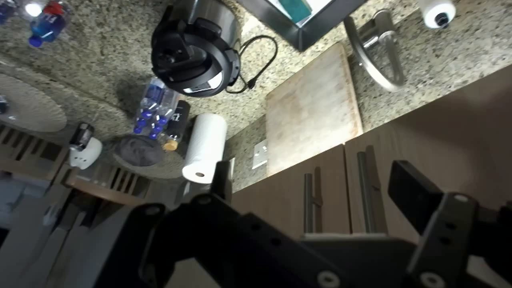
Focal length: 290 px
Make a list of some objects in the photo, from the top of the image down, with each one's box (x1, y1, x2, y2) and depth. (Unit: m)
1. blue soda bottle: [28, 0, 70, 47], 0.906 m
2. black pressure cooker: [151, 0, 240, 97], 0.739 m
3. metal faucet: [344, 10, 405, 92], 0.842 m
4. black cap: [435, 13, 449, 28], 0.681 m
5. wooden cutting board: [266, 43, 363, 176], 0.938 m
6. round woven placemat: [0, 74, 67, 132], 1.224 m
7. clear plastic water bottle: [140, 77, 165, 120], 1.117 m
8. clear plastic water bottle: [149, 87, 179, 139], 1.137 m
9. black bottle: [164, 100, 190, 151], 1.216 m
10. white paper towel roll: [182, 113, 227, 184], 1.240 m
11. wooden chair: [0, 124, 68, 181], 1.639 m
12. wooden chair: [63, 161, 153, 206], 1.877 m

